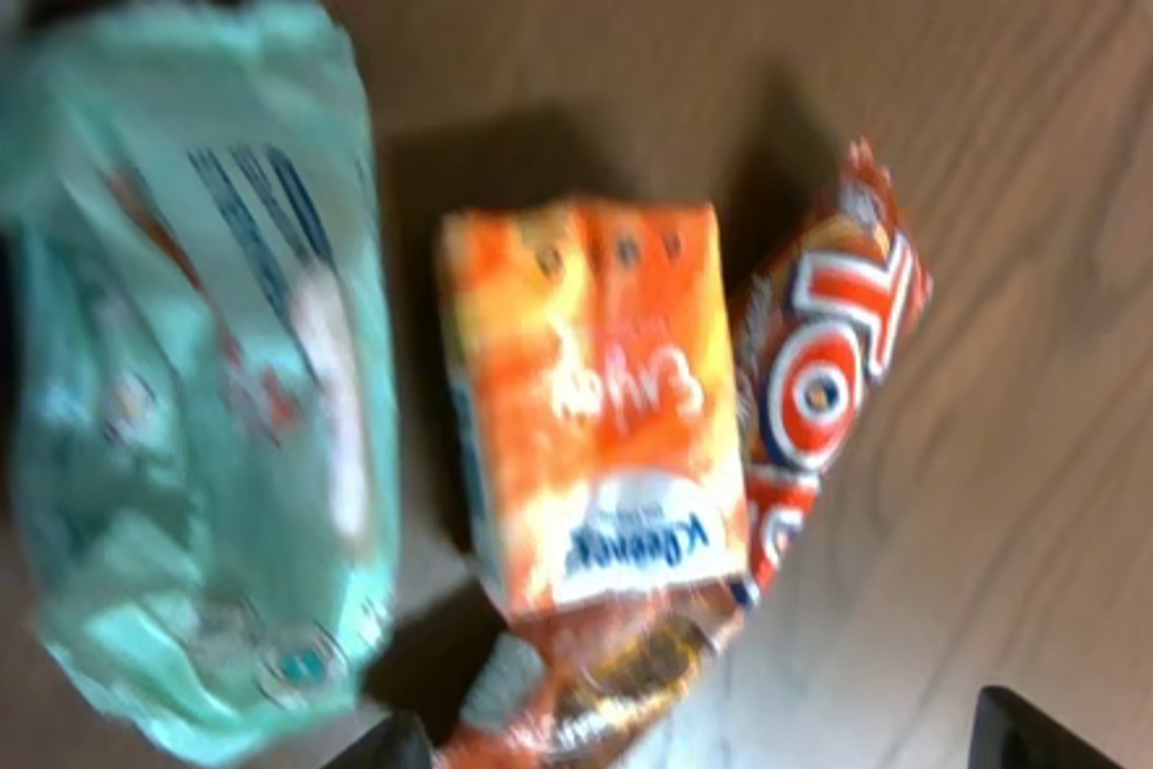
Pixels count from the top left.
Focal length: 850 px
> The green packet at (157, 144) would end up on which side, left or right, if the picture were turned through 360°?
Left.
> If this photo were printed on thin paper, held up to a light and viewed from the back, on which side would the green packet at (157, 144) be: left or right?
Right.
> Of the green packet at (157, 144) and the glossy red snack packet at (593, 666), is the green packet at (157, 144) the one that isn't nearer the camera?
No.
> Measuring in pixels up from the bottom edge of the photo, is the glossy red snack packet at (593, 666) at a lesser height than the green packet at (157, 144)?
Yes.
